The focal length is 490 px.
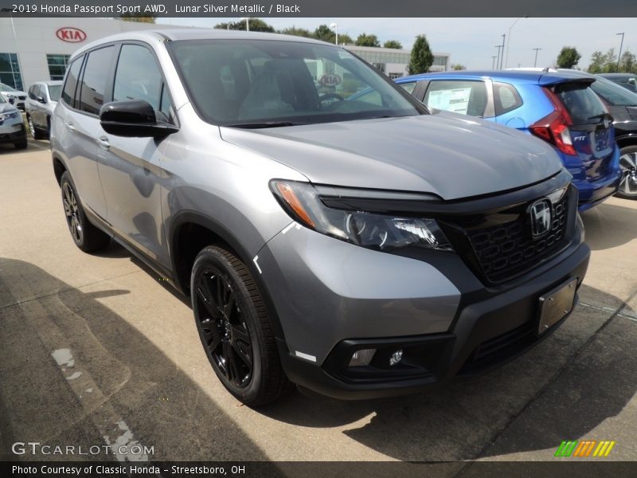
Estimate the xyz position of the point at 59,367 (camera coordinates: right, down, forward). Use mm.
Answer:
(-1468, 728, 2766)

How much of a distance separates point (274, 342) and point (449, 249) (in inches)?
31.2

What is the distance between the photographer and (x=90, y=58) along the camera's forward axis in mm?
3898

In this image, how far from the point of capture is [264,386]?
213cm

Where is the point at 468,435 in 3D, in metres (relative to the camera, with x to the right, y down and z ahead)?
(0.67, 0.88, 2.19)

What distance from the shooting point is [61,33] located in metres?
36.4

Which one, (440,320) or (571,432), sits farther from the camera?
(571,432)

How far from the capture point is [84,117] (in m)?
3.76

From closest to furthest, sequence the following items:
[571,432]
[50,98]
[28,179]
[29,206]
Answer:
[571,432]
[29,206]
[28,179]
[50,98]

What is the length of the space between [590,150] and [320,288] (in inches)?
152

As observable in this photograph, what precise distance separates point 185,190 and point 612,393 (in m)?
2.34

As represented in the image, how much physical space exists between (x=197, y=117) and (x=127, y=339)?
4.96 feet

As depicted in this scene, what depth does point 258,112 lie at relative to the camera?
8.40ft

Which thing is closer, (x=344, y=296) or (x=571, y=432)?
(x=344, y=296)

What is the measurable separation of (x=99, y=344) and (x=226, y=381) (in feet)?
3.41

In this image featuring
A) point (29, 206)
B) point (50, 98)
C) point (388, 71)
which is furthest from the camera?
point (388, 71)

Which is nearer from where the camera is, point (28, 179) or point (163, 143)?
point (163, 143)

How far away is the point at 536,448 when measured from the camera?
2.10 meters

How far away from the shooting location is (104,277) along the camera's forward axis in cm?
403

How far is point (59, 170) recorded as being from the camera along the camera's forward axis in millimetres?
4762

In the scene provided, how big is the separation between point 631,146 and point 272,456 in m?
6.24

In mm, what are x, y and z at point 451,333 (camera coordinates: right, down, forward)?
(484, 344, 1781)

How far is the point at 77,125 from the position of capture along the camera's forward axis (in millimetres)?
3836
